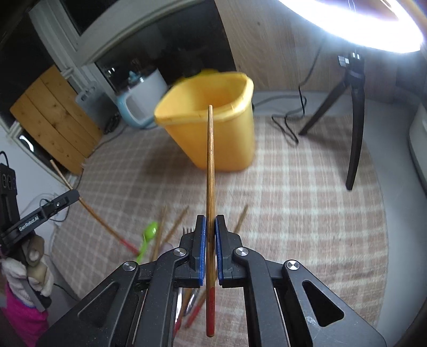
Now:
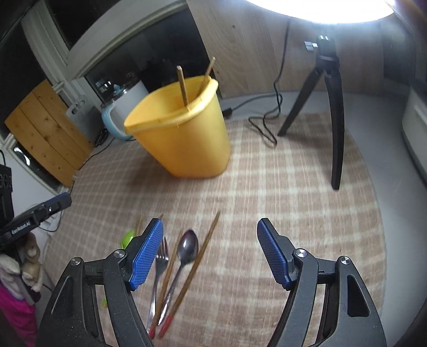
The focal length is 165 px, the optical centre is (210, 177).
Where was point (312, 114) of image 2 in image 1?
[330, 117]
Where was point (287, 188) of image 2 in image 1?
[308, 186]
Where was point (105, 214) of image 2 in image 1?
[122, 204]
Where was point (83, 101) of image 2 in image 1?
[93, 88]
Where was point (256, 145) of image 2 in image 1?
[279, 143]
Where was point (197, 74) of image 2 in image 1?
[214, 66]
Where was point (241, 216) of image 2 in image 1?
[267, 210]
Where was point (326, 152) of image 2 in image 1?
[342, 155]
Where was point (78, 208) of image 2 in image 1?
[90, 197]
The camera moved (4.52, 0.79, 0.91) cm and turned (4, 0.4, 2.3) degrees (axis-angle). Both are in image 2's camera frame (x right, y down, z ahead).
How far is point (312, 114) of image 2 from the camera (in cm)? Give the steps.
In image 1: (330, 117)
Lens distortion: too large to triangulate
Depth by eye: about 29.7 cm
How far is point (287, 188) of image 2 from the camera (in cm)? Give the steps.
In image 1: (308, 186)
Lens distortion: too large to triangulate
Depth by eye: about 22.8 cm
